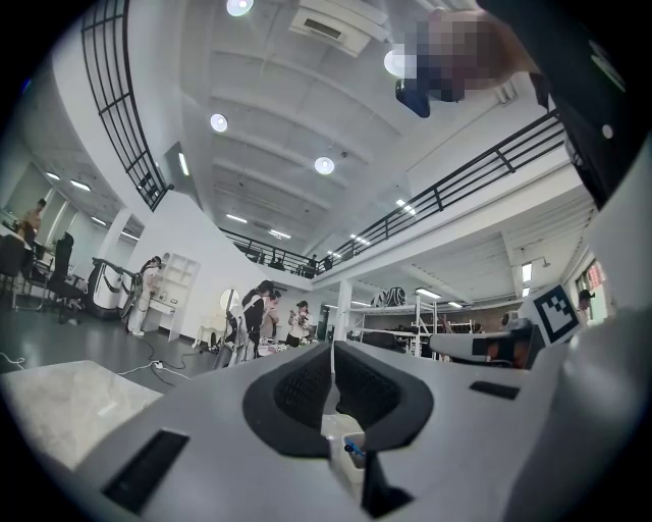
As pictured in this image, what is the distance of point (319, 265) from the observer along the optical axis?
6430mm

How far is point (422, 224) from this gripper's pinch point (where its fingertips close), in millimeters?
2721

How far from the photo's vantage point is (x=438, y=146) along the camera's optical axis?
8.603 feet

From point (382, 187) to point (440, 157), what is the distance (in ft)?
5.75

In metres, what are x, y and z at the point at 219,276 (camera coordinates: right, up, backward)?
(-2.750, -0.327, -3.339)

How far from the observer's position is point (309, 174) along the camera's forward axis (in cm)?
517.0

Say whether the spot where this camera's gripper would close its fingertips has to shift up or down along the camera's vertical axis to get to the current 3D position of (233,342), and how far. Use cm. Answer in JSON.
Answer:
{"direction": "down", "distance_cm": 76.8}

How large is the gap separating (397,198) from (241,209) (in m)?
7.35

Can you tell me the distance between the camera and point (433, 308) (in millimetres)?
2248

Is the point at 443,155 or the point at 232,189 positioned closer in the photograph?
the point at 443,155

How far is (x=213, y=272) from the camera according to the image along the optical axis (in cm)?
326.0

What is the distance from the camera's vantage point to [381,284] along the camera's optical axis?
4864mm

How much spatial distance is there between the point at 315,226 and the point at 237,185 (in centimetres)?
416.0

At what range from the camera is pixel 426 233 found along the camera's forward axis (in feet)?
7.28

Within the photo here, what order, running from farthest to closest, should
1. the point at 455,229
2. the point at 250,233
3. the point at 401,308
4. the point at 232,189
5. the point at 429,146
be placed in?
the point at 250,233 > the point at 232,189 > the point at 429,146 > the point at 401,308 > the point at 455,229

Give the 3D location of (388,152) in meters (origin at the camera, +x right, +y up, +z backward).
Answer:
(1.719, 3.273, -3.774)

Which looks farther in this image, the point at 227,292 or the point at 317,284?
the point at 317,284

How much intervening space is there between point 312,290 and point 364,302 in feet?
7.04

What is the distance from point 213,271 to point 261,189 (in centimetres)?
432.8

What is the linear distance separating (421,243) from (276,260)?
5.38 meters

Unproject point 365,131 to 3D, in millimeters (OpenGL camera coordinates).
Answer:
(990, 3746, -3480)

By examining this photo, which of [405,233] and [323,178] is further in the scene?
[323,178]

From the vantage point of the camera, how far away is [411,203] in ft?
9.38

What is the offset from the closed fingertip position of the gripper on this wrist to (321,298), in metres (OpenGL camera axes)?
(-0.399, -1.518, -6.743)

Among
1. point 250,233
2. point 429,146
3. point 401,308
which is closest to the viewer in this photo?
point 401,308

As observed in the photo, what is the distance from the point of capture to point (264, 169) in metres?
5.07

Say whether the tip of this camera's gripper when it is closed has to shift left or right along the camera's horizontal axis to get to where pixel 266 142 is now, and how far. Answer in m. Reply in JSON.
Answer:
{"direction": "left", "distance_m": 2.101}
